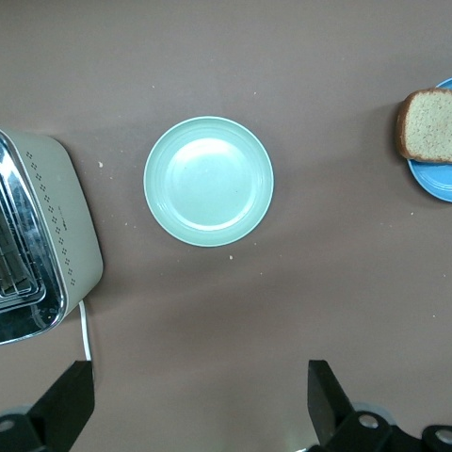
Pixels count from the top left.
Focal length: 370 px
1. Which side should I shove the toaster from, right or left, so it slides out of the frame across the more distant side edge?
Left
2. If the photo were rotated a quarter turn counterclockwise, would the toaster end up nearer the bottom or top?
Bottom
